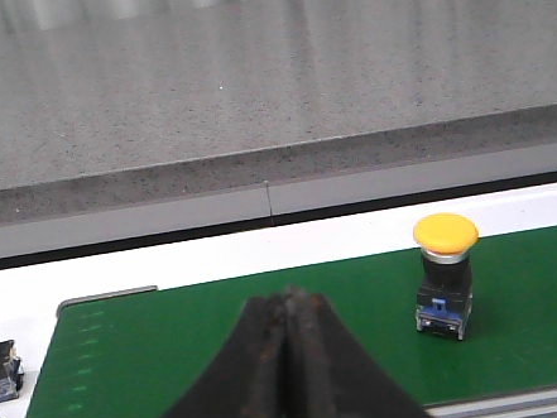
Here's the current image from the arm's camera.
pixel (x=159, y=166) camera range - 61.7 cm.
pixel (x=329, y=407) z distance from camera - 7.4 cm.
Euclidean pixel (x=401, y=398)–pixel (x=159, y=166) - 56.0 cm.
